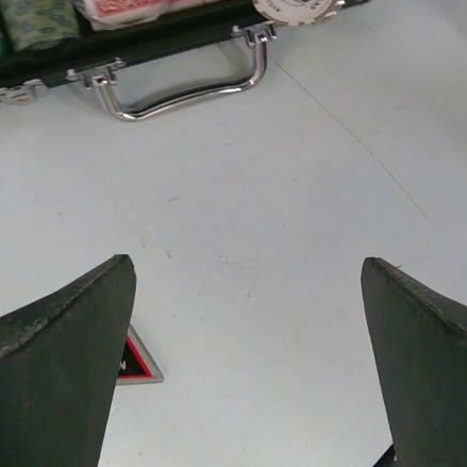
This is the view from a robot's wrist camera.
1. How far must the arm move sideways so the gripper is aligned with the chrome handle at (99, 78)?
8.8 centimetres left
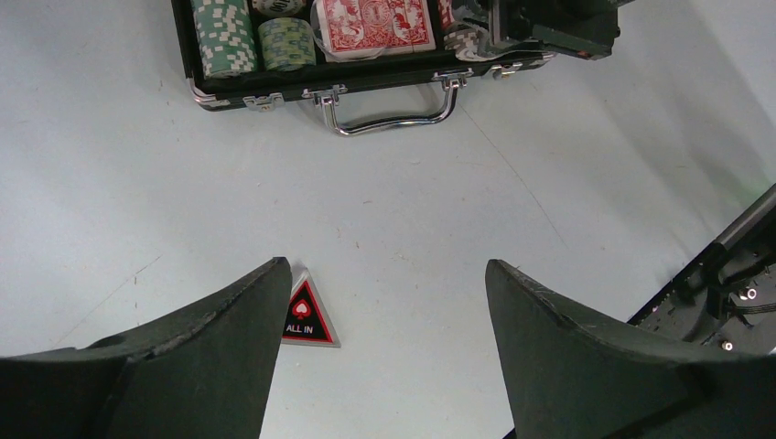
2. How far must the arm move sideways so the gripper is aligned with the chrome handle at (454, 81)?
5.5 centimetres right
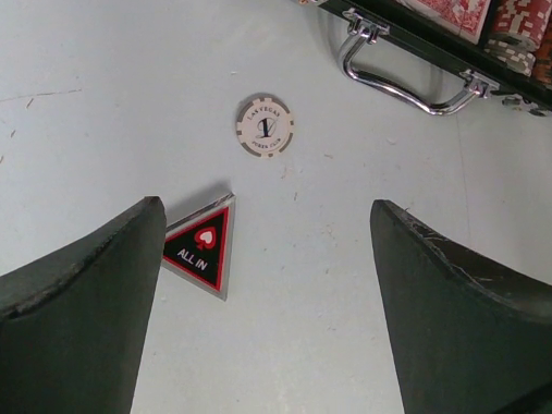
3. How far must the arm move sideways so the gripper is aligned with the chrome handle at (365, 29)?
6.4 centimetres right
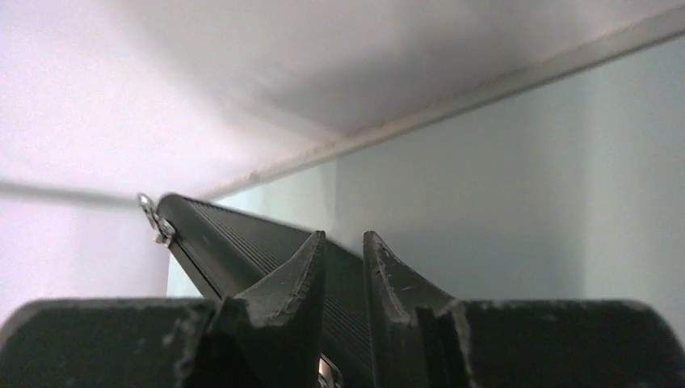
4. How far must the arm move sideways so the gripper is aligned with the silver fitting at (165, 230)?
13.1 centimetres left
